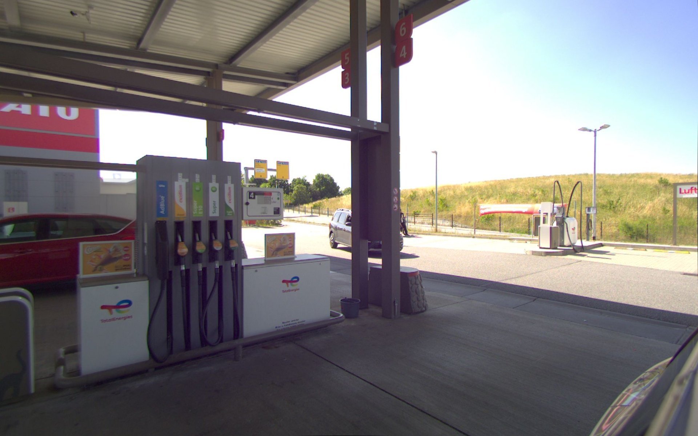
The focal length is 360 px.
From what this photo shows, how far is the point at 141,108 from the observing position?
386 cm

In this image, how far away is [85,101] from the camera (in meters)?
3.61

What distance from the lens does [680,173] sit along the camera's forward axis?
53.2m

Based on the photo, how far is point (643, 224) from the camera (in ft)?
94.8

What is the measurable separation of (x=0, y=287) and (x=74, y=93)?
15.1ft

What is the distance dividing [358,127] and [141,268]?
3063mm

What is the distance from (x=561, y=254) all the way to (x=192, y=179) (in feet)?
41.5

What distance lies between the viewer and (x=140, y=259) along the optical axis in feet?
11.5

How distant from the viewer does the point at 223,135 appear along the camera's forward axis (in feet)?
34.0

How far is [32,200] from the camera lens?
75.8 ft

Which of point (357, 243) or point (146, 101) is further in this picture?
point (357, 243)

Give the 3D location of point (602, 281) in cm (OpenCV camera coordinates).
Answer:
(566, 144, 792)

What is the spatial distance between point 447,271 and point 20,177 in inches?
1062

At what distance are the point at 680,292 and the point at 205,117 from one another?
9.03 m

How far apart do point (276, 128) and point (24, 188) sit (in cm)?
2636

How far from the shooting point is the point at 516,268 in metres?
9.69

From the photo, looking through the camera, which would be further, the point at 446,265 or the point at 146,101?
the point at 446,265

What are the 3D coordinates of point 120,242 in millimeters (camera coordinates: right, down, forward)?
(-2155, 261, 3473)

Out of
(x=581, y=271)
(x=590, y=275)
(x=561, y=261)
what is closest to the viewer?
(x=590, y=275)

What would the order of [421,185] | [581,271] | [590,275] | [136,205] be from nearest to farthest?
[136,205]
[590,275]
[581,271]
[421,185]

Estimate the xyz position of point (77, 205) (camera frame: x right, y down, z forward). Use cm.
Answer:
(-217, -7, 293)

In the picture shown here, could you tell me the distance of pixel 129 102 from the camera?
369 cm

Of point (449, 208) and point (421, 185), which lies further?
point (421, 185)
